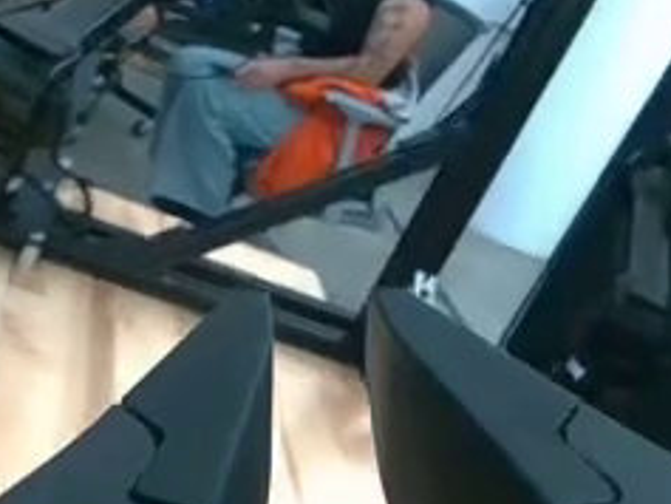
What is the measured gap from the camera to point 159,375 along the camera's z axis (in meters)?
0.08

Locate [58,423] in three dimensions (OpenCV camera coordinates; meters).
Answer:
(-0.170, 0.105, 0.557)

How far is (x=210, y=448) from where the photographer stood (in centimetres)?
6.8

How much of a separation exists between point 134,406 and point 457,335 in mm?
34

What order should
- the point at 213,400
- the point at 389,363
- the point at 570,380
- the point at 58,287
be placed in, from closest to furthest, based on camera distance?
the point at 213,400
the point at 389,363
the point at 58,287
the point at 570,380

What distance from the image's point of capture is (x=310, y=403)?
74.0 cm

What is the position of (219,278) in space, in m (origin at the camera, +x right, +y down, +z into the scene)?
(-0.104, 0.023, 0.812)

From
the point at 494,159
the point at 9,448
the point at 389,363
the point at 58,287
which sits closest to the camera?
the point at 389,363

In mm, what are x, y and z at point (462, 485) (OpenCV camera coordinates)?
(10, 19, 78)

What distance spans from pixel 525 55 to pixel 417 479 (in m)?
0.69

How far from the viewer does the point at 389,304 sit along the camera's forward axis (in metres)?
0.10

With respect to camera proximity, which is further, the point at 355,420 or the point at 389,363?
the point at 355,420

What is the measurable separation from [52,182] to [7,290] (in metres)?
0.11

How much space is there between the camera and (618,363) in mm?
902

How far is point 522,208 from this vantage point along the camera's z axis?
390.0 cm

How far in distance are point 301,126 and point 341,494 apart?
6.181ft

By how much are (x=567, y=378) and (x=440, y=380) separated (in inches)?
34.99

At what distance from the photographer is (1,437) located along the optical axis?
1.705ft

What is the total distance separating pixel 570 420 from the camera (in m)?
0.07

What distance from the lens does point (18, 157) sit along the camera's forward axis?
2.292ft

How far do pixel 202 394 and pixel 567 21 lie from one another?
2.328 ft

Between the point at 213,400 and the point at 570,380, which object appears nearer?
the point at 213,400

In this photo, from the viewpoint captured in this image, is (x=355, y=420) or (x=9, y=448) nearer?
(x=9, y=448)
